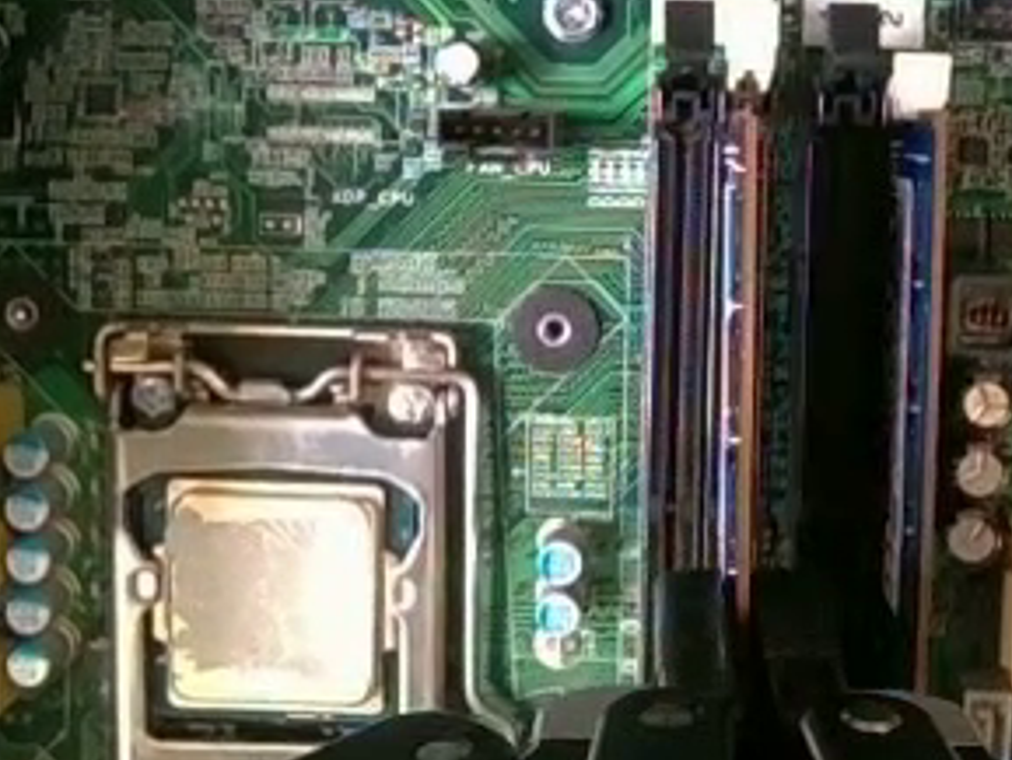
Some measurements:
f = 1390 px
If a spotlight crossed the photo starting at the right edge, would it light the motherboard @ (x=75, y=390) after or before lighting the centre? After
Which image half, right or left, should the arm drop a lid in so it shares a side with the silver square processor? Left
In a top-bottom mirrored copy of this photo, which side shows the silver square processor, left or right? Left
